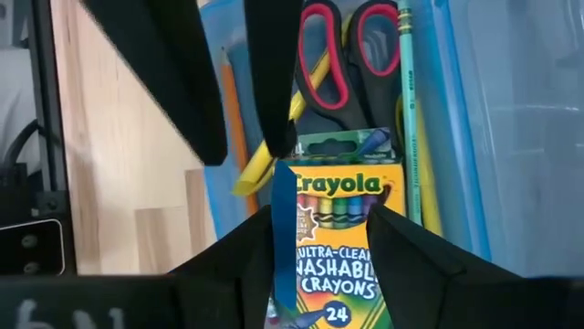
Suppose the gripper picks items starting from the bottom of the frame and working up. Which of the orange pencil at pixel x=235, y=119 or the yellow pencil at pixel x=257, y=170 does it pick second? Return JSON.
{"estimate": "the orange pencil"}
Using top-left origin pixel coordinates, which of the yellow pencil at pixel x=257, y=170 or the orange pencil at pixel x=235, y=119 has the maximum vertical coordinate? Return JSON.
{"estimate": "the yellow pencil"}
